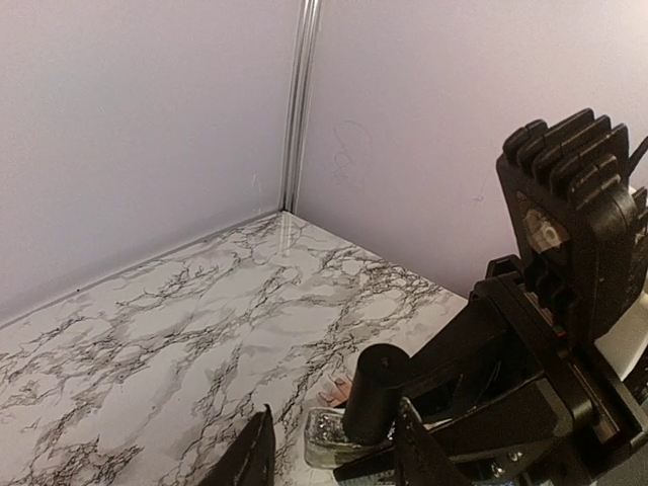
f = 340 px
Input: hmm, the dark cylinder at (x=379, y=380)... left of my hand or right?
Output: right
